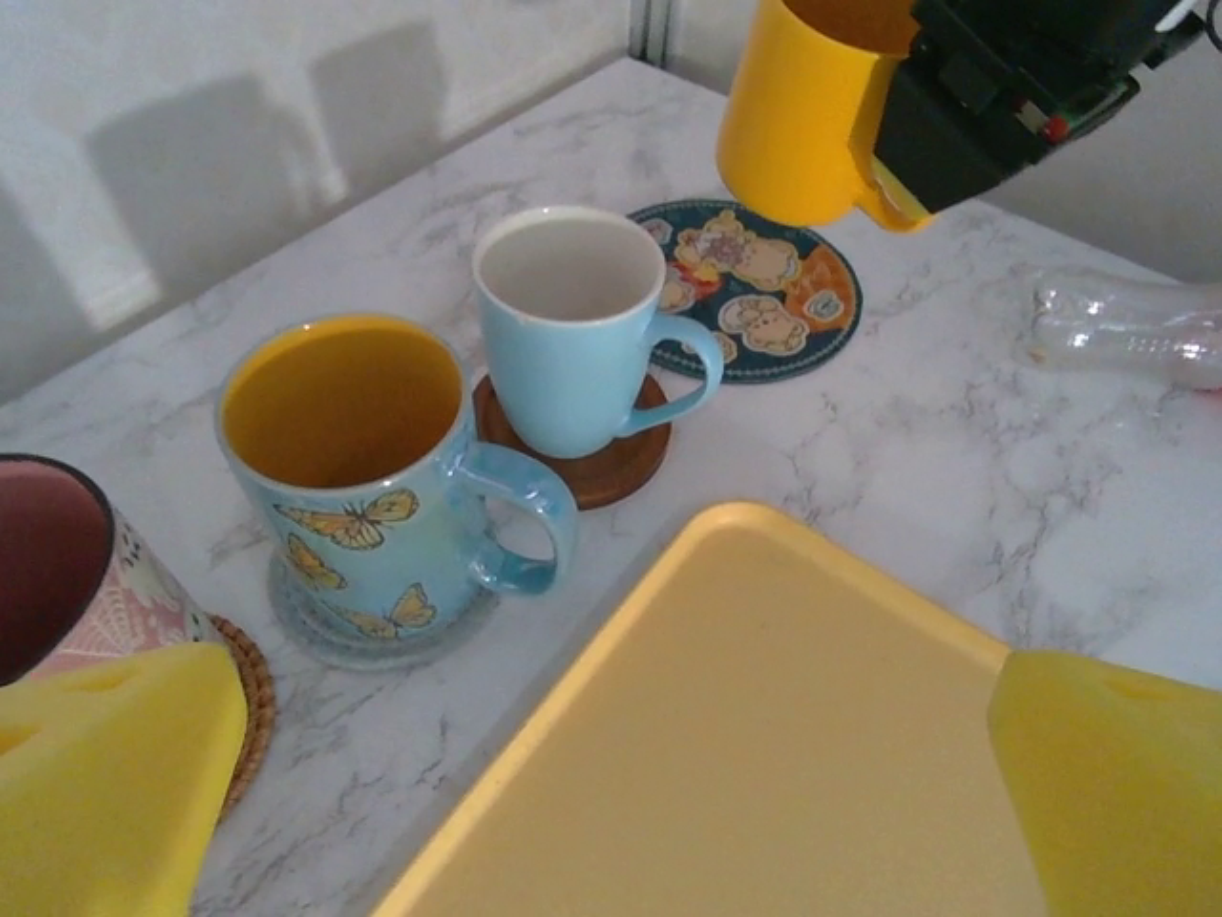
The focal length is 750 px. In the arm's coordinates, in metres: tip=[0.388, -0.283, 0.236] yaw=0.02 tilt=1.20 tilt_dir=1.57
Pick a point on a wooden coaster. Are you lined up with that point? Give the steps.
Wooden coaster: at (621, 469)
Going straight down, the gripper lands: below the image
Error right in the image ≈ 0.012 m
Error up in the image ≈ 0.201 m
Image right, in the arm's axes = (cos(yaw), sin(yaw)) = (cos(0.02), sin(0.02)) = (1.000, 0.020)
Image up, in the arm's axes = (-sin(yaw), cos(yaw)) = (-0.020, 1.000)
Move = error right × image right + error up × image up = 0.012 × (1.000, 0.020) + 0.201 × (-0.020, 1.000) = (0.008, 0.201) m
Target = tip + move = (0.388, -0.283) + (0.008, 0.201) = (0.396, -0.082) m
Length of the move = √(0.008² + 0.201²) = 0.201 m
Lined up (within 0.02 m)? 0.201 ≥ 0.02, so no
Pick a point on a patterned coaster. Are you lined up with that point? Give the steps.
Patterned coaster: at (755, 287)
Going straight down, the gripper lands: below the image
Error right in the image ≈ 0.099 m
Error up in the image ≈ 0.358 m
Image right, in the arm's axes = (cos(yaw), sin(yaw)) = (cos(0.02), sin(0.02)) = (1.000, 0.020)
Image up, in the arm's axes = (-sin(yaw), cos(yaw)) = (-0.020, 1.000)
Move = error right × image right + error up × image up = 0.099 × (1.000, 0.020) + 0.358 × (-0.020, 1.000) = (0.092, 0.360) m
Target = tip + move = (0.388, -0.283) + (0.092, 0.360) = (0.480, 0.077) m
Length of the move = √(0.092² + 0.360²) = 0.372 m
Lined up (within 0.02 m)? 0.372 ≥ 0.02, so no
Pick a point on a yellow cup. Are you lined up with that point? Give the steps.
Yellow cup: at (802, 106)
Going straight down, the gripper lands: below the image
Error right in the image ≈ 0.078 m
Error up in the image ≈ 0.272 m
Image right, in the arm's axes = (cos(yaw), sin(yaw)) = (cos(0.02), sin(0.02)) = (1.000, 0.020)
Image up, in the arm's axes = (-sin(yaw), cos(yaw)) = (-0.020, 1.000)
Move = error right × image right + error up × image up = 0.078 × (1.000, 0.020) + 0.272 × (-0.020, 1.000) = (0.073, 0.274) m
Target = tip + move = (0.388, -0.283) + (0.073, 0.274) = (0.461, -0.009) m
Length of the move = √(0.073² + 0.274²) = 0.284 m
Lined up (within 0.02 m)? 0.284 ≥ 0.02, so no
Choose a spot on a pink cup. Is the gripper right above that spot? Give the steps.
Pink cup: at (48, 554)
Going straight down, the gripper lands: below the image
Error right in the image ≈ -0.187 m
Error up in the image ≈ 0.094 m
Image right, in the arm's axes = (cos(yaw), sin(yaw)) = (cos(0.02), sin(0.02)) = (1.000, 0.020)
Image up, in the arm's axes = (-sin(yaw), cos(yaw)) = (-0.020, 1.000)
Move = error right × image right + error up × image up = -0.187 × (1.000, 0.020) + 0.094 × (-0.020, 1.000) = (-0.189, 0.090) m
Target = tip + move = (0.388, -0.283) + (-0.189, 0.090) = (0.199, -0.193) m
Length of the move = √((-0.189)² + 0.090²) = 0.209 m
Lined up (within 0.02 m)? 0.209 ≥ 0.02, so no
